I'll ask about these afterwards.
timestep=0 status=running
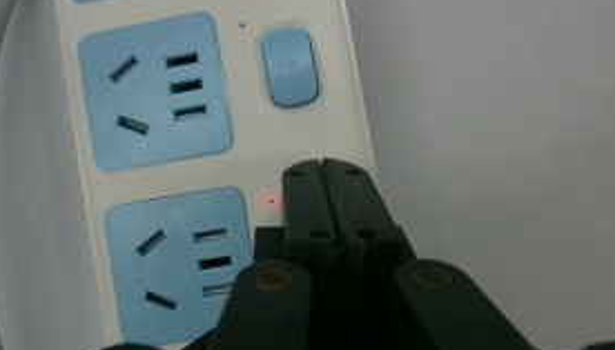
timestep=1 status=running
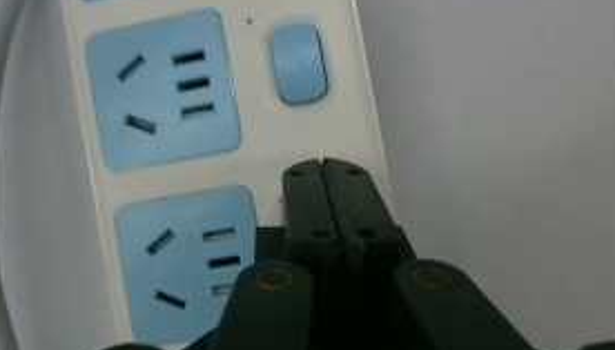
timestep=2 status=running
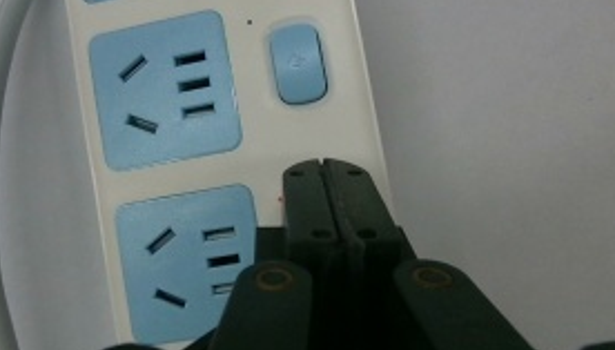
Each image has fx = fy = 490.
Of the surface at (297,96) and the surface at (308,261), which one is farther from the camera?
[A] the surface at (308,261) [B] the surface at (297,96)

B

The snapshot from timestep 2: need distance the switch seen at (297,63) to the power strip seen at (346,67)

1.1cm.

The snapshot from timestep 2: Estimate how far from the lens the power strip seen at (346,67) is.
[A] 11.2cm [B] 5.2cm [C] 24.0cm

A

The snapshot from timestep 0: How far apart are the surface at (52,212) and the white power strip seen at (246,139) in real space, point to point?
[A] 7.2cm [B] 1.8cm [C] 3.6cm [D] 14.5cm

A

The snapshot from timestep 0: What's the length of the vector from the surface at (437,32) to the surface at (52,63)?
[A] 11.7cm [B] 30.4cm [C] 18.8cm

A

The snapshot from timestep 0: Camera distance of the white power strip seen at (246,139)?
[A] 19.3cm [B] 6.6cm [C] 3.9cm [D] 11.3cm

D

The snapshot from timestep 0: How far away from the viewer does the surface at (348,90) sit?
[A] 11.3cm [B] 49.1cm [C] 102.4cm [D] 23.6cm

A

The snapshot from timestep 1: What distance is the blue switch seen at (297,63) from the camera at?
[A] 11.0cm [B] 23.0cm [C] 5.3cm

A

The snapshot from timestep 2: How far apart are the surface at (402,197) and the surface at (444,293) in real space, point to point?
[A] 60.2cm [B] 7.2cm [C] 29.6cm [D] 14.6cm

B

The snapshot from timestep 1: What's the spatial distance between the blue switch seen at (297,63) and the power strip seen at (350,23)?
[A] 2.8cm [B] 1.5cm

B

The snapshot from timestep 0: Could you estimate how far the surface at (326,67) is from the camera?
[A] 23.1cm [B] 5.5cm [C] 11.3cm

C

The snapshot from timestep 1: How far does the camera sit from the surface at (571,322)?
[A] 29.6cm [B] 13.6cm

B

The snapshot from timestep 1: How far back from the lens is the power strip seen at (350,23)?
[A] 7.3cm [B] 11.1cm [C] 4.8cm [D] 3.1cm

B

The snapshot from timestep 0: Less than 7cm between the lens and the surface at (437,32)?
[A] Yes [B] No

B

